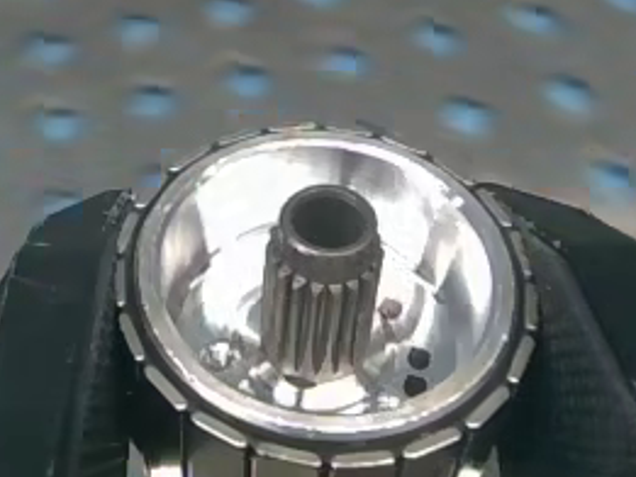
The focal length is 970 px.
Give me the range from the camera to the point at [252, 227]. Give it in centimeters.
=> 9.0cm.
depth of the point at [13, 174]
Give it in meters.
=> 0.154m.
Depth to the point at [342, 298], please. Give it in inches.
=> 3.1in.
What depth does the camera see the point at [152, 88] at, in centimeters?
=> 16.1cm.
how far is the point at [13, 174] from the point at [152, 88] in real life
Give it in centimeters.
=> 2.8cm.
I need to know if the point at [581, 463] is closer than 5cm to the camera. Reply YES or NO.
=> NO.
